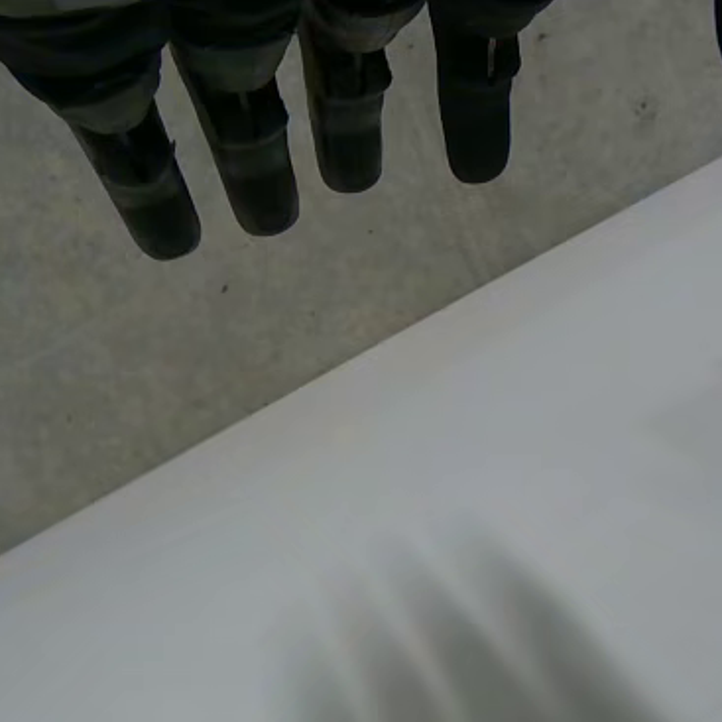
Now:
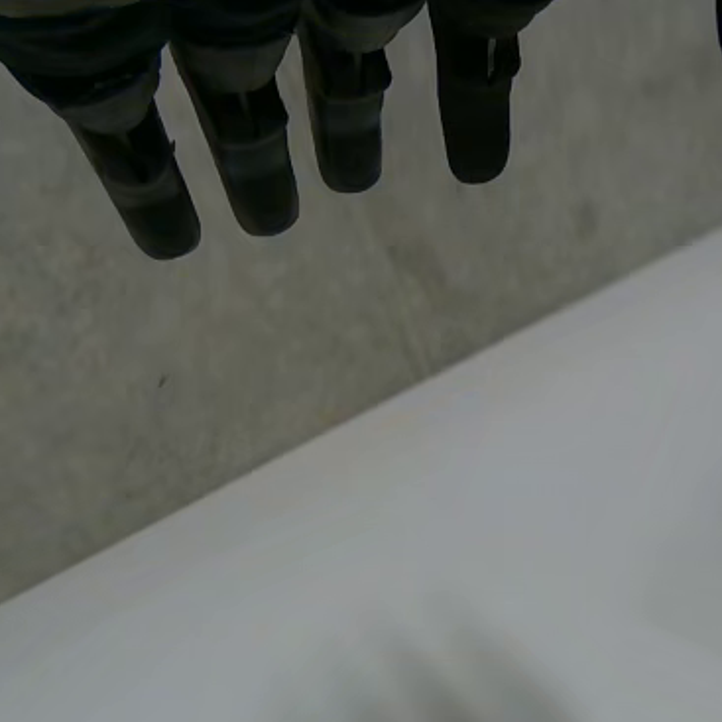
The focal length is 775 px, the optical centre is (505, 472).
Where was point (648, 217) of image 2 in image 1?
[710, 111]
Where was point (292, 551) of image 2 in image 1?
[365, 441]
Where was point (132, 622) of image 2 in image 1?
[213, 513]
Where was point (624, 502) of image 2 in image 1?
[709, 368]
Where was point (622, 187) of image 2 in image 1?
[683, 79]
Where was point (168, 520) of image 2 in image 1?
[236, 427]
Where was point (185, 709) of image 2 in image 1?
[276, 579]
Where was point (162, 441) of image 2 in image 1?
[227, 349]
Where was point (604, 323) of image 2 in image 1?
[668, 219]
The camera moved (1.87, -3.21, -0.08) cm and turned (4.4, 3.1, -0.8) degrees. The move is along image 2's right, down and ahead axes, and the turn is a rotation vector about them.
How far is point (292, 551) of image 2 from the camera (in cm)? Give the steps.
Match in image 1: (365, 441)
Lens distortion: small
With the camera's turn undone = (365, 441) rotated by (-4.4, -3.1, 0.8) degrees = (321, 498)
Parallax in y = 498 - 551 = -53 px
Pixels from centre = 498 - 472 = 26 px
Depth = (focal length · move down - pixels from centre · move ahead) / parallax = (775 · (-3.21) - 26 · (-0.08)) / (-53) = (-2487.75 - (-2.08)) / (-53) = -2485.67 / (-53) = 46.9 cm
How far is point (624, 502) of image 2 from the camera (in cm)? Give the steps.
Match in image 1: (709, 368)
Lens distortion: small
With the camera's turn undone = (709, 368) rotated by (-4.4, -3.1, 0.8) degrees = (664, 432)
Parallax in y = 432 - 502 = -70 px
Pixels from centre = 432 - 472 = -40 px
Depth = (focal length · move down - pixels from centre · move ahead) / parallax = (775 · (-3.21) - (-40) · (-0.08)) / (-70) = (-2487.75 - 3.2) / (-70) = -2490.95 / (-70) = 35.6 cm
